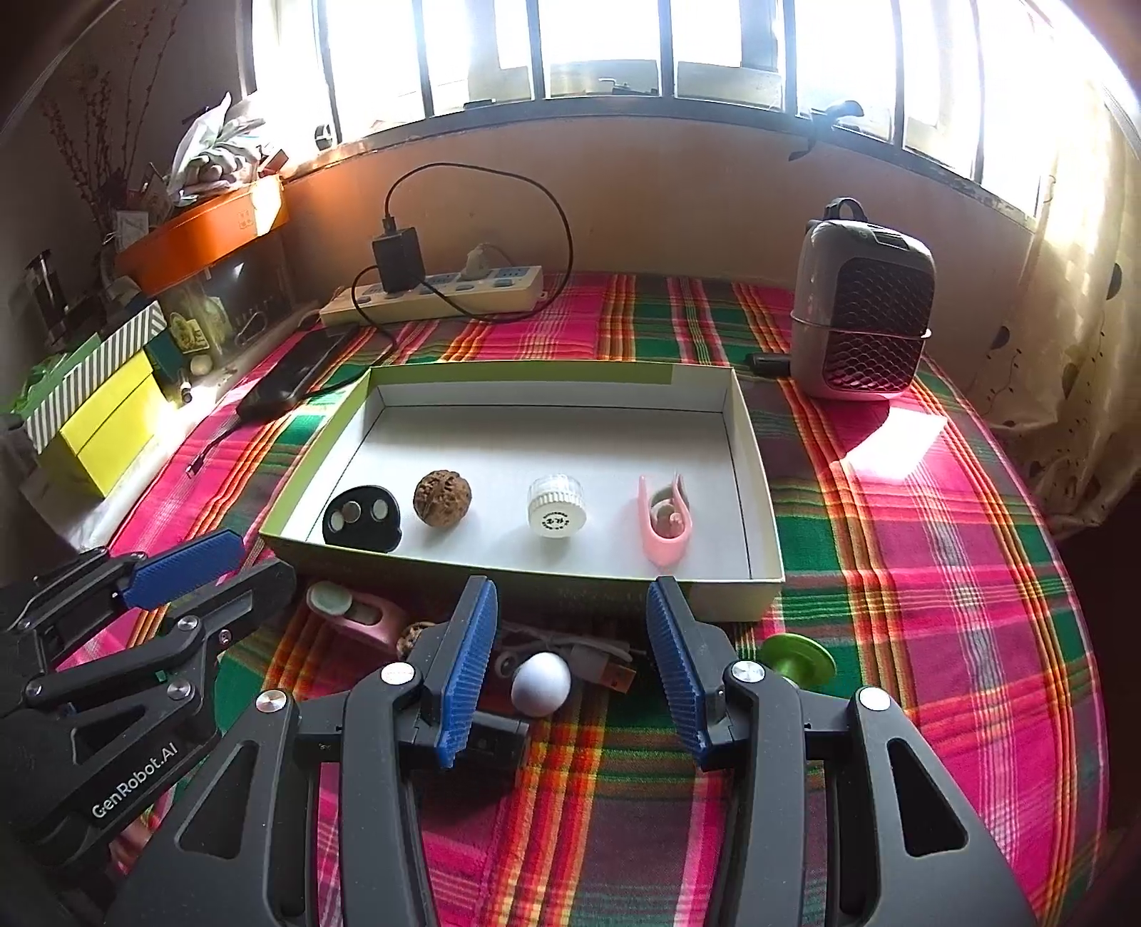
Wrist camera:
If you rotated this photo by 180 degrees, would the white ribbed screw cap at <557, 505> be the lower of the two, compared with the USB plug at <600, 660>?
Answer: yes
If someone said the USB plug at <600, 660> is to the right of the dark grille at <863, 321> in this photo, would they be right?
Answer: no
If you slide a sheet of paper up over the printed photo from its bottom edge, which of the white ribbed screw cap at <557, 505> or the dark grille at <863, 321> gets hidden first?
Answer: the white ribbed screw cap
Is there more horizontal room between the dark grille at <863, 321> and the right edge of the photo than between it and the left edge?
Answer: no
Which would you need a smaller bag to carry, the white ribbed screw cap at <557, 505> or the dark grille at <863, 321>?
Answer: the white ribbed screw cap
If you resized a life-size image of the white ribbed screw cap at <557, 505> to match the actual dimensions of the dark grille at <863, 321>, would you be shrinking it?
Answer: no
